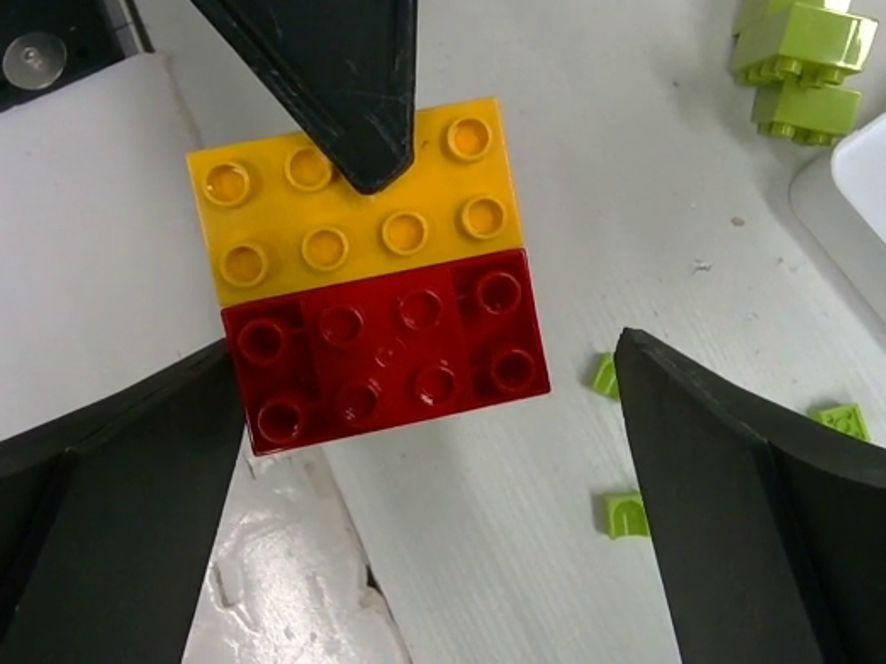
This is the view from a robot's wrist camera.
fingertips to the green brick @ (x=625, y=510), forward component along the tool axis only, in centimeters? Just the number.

1.4

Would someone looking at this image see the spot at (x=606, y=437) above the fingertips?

no

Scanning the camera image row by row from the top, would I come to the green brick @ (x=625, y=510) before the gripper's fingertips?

no

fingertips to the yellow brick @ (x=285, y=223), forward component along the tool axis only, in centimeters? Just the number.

0.8

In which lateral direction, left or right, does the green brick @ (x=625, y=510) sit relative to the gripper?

right

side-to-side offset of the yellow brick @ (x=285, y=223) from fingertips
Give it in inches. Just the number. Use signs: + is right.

-1.1

